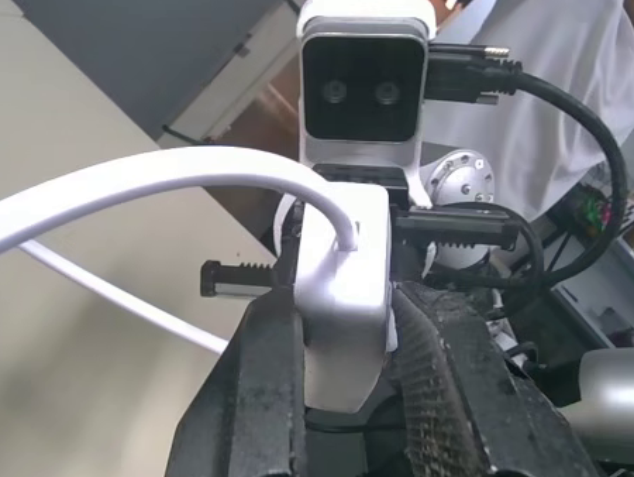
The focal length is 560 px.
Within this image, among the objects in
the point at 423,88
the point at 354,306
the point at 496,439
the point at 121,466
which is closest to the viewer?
the point at 496,439

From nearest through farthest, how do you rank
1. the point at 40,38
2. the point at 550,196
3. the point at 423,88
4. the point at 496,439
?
the point at 496,439
the point at 423,88
the point at 40,38
the point at 550,196

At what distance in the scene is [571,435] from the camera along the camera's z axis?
0.211 ft

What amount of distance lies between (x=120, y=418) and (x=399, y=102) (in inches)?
8.09

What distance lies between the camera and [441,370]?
0.238 feet

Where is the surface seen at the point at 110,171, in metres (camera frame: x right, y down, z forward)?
(-0.024, -0.008, 0.063)

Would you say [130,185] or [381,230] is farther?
[381,230]

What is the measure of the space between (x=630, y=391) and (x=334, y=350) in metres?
0.290

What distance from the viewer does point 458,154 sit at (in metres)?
0.335

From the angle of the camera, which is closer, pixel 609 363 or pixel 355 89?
pixel 355 89

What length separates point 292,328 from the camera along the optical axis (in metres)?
0.076

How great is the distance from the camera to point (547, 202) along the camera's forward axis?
3.013 ft

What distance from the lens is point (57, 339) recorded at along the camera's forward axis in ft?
0.908

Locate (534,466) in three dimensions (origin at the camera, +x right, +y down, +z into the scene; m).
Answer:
(0.024, 0.025, 0.060)

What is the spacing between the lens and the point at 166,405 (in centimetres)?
30.6

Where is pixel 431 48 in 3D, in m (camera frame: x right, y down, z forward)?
(0.037, -0.062, 0.183)

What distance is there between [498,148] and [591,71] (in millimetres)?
185

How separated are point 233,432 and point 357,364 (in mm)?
42

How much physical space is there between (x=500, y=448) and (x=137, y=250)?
1.287ft

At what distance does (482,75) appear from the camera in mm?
185

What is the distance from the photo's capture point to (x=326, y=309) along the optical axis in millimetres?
92

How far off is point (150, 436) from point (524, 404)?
25.6cm
